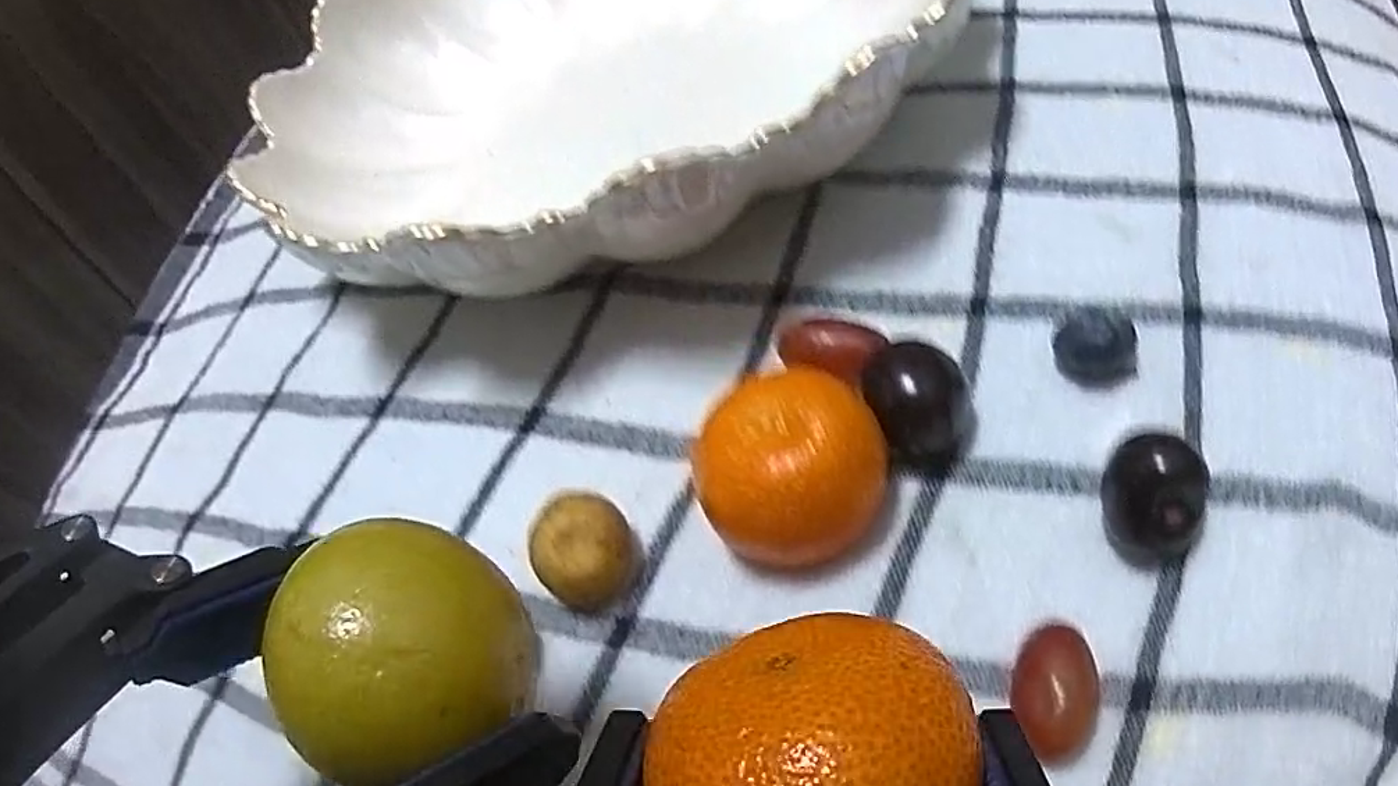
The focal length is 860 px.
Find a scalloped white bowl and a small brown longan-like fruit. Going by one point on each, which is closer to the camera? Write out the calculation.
Scalloped white bowl: at (383, 100), depth: about 30.7 cm
Small brown longan-like fruit: at (584, 548), depth: about 19.5 cm
Comparison: 19.5 < 30.7
Closer to the camera: small brown longan-like fruit
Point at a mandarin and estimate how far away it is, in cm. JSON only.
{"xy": [814, 768], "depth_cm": 9.3}
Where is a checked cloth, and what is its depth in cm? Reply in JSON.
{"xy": [1287, 128], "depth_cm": 23.8}
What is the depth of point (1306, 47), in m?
0.26
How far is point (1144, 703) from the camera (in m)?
0.17
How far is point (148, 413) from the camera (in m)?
0.28
